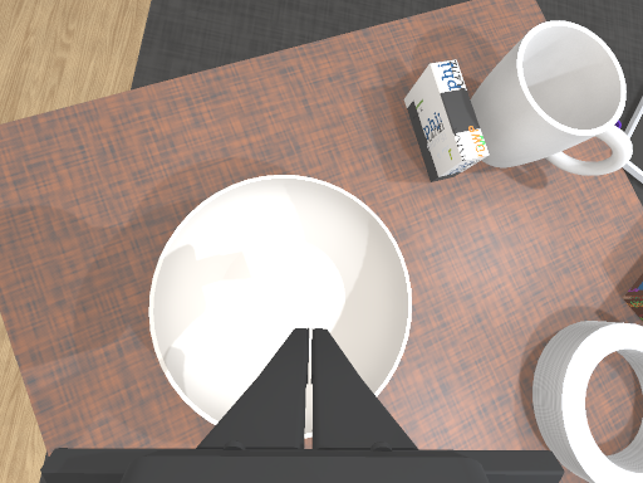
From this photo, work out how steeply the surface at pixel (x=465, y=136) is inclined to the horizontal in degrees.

0

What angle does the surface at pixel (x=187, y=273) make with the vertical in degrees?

37

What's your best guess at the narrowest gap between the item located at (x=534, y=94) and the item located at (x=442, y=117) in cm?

1.3

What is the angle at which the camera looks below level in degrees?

76

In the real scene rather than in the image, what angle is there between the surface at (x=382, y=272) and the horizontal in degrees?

61

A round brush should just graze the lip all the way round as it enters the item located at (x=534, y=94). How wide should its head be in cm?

6.8

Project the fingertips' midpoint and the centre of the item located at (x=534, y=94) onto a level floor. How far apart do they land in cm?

21.5

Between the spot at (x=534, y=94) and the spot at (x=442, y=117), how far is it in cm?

10.0

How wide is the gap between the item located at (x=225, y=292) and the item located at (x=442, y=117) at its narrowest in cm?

6.9

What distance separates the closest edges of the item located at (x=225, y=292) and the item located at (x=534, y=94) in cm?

10.7

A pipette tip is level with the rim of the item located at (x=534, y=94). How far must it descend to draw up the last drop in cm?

6.2

